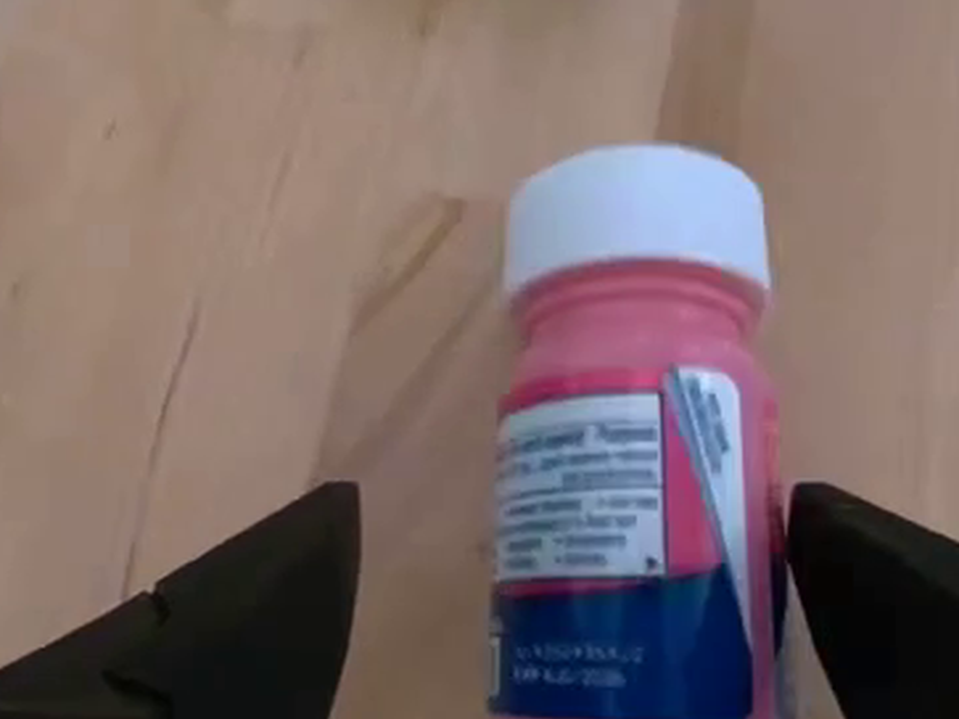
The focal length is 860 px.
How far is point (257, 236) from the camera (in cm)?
15.8
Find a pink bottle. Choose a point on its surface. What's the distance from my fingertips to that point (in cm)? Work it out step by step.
Where the fingertips would meet: at (586, 513), depth ≈ 10.9 cm
Pink bottle: at (635, 688), depth ≈ 9.0 cm
Forward = object depth - fingertip depth = 9.0 - 10.9 = -1.9 cm
Right of the fingertips ≈ 0.3 cm
Down from the fingertips ≈ 1.5 cm
Total distance = √(forward² + right² + down²) = √((-1.9)² + 0.3² + 1.5²) = 2.4 cm
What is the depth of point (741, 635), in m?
0.093
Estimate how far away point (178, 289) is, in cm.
15.7
